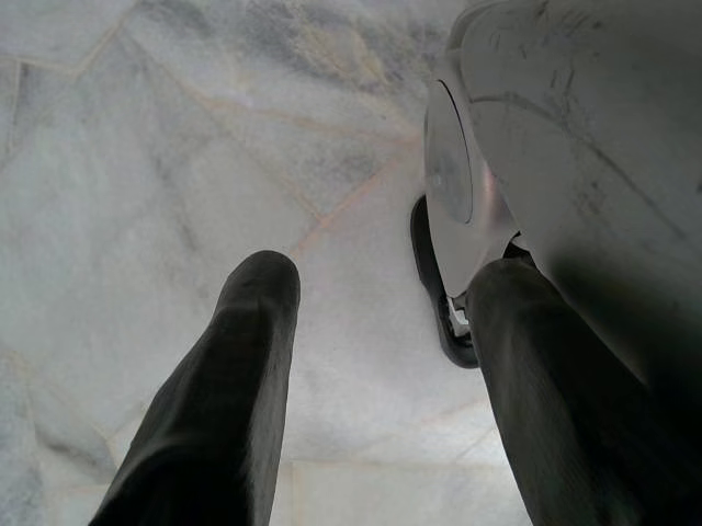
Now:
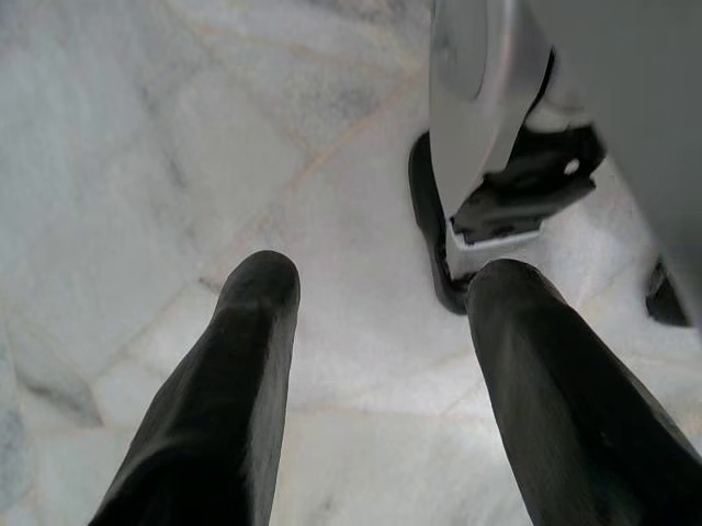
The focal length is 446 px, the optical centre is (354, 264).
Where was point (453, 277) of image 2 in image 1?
[457, 335]
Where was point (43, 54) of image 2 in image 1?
[65, 131]
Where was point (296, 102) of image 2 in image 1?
[301, 168]
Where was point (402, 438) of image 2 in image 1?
[412, 488]
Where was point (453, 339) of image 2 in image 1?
[460, 390]
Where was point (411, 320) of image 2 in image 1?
[418, 372]
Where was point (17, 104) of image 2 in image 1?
[40, 178]
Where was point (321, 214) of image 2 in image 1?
[328, 272]
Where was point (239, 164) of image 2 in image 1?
[249, 228]
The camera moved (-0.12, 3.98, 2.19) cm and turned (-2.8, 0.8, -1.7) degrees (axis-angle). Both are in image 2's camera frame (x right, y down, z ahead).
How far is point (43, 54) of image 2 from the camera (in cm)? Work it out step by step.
In image 1: (65, 131)
Lens distortion: small
With the camera's turn undone = (65, 131) rotated by (2.8, -0.8, 1.7) degrees = (56, 97)
Shift in y = 97 - 54 = 43 px
Pixels from centre = 97 - 264 = -167 px
Depth = (focal length * move down - pixels from centre * move ahead) / shift = (446 * 3.98 - (-167) * 2.19) / 43 = (1775.08 - (-365.73)) / 43 = 2140.81 / 43 = 49.8 cm
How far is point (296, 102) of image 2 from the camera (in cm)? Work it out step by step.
In image 1: (301, 168)
Lens distortion: small
With the camera's turn undone = (301, 168) rotated by (2.8, -0.8, 1.7) degrees = (297, 143)
Shift in y = 143 - 102 = 41 px
Pixels from centre = 143 - 264 = -121 px
Depth = (focal length * move down - pixels from centre * move ahead) / shift = (446 * 3.98 - (-121) * 2.19) / 41 = (1775.08 - (-264.99)) / 41 = 2040.07 / 41 = 49.8 cm
